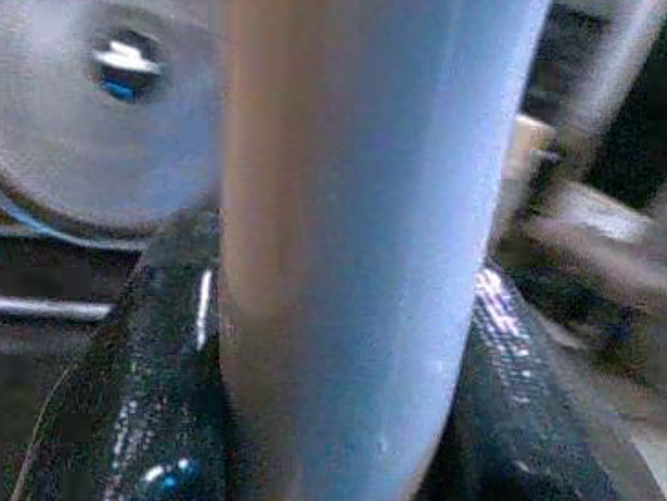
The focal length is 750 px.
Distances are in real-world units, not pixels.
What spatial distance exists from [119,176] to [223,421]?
2.795 feet

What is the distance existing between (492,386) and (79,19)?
0.873 metres

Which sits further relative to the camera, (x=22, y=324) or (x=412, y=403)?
(x=22, y=324)

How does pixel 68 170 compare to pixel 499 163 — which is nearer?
pixel 499 163

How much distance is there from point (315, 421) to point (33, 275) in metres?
0.942

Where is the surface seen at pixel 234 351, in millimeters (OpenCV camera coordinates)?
(-8, 8, 61)

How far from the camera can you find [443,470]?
65 millimetres

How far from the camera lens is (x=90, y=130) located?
0.846 metres

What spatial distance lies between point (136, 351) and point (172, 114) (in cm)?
86.8

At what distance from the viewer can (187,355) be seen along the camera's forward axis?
63 mm

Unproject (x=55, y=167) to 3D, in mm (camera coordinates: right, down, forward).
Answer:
(-323, -95, 833)

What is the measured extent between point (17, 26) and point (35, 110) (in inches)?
3.89

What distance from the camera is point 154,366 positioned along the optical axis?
0.061 metres

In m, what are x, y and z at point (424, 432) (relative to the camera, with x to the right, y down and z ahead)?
(0.007, 0.014, 0.063)

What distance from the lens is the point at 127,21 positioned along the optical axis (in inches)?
33.69

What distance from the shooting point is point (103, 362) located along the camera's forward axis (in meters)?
0.063

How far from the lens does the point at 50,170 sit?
0.832m

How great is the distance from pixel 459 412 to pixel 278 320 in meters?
0.018

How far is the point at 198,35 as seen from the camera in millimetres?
910

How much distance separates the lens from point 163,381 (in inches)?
2.37

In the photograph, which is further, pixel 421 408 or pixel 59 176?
pixel 59 176
